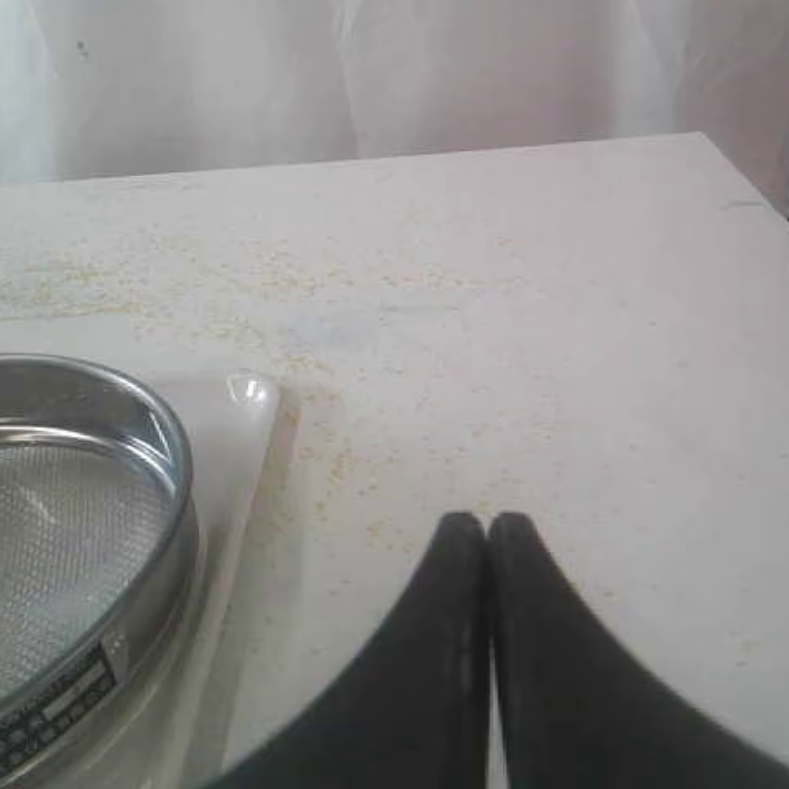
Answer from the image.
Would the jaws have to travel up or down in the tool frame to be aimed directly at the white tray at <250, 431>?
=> Down.
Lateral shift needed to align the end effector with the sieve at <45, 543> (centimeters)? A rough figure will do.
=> Left: 18 cm.
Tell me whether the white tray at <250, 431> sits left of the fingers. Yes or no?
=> Yes.
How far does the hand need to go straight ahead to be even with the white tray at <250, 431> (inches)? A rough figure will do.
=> ~11 in.
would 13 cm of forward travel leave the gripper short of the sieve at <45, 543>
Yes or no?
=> Yes.
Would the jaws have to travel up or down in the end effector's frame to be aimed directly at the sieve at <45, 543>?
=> Down.
